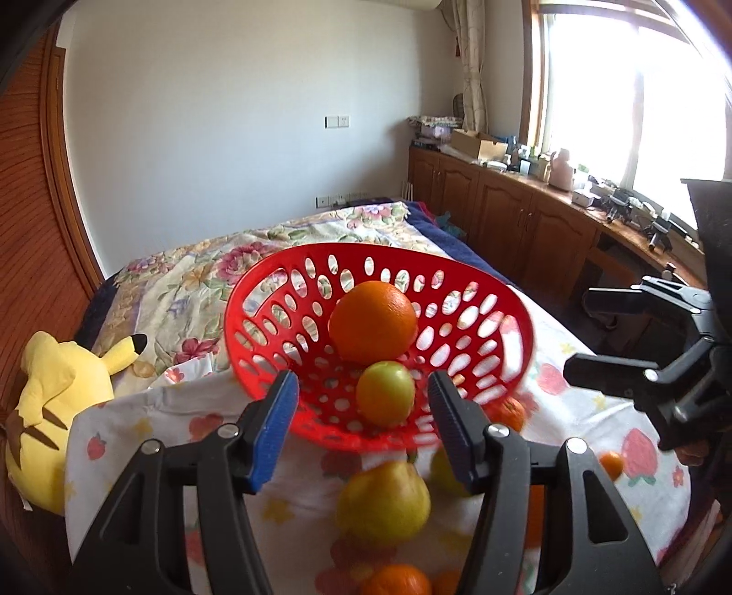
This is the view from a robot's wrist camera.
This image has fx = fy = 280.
Along the viewing direction, how far away is the spot at (197,283)?
[1] 52.5 centimetres
[2] 141.1 centimetres
[3] 231.4 centimetres
[4] 86.1 centimetres
4
Where along the depth axis is the spot at (197,415), counting from the camera?
[1] 22.8 centimetres
[2] 44.4 centimetres
[3] 11.7 centimetres
1
what is distance of the spot at (165,134) to the camera
[1] 118.6 centimetres
[2] 57.0 centimetres
1
Estimate how far from the lens the spot at (400,332) is.
[1] 47.7 centimetres
[2] 25.2 centimetres
[3] 13.3 centimetres
2
what depth is the spot at (399,137) at
[1] 296.1 centimetres
[2] 474.0 centimetres
[3] 115.6 centimetres
[4] 185.0 centimetres
4
How far from the camera would you say the spot at (454,438) is?
[1] 8.0 centimetres
[2] 34.9 centimetres
[3] 16.7 centimetres
1
